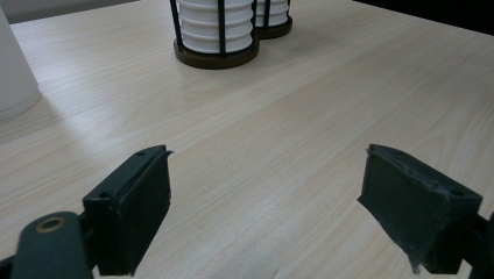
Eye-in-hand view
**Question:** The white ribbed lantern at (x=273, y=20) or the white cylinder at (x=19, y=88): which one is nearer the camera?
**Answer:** The white cylinder

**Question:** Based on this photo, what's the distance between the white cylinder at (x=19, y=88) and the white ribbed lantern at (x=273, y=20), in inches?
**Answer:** 11.6 in

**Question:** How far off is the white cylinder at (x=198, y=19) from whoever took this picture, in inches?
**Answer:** 10.4 in

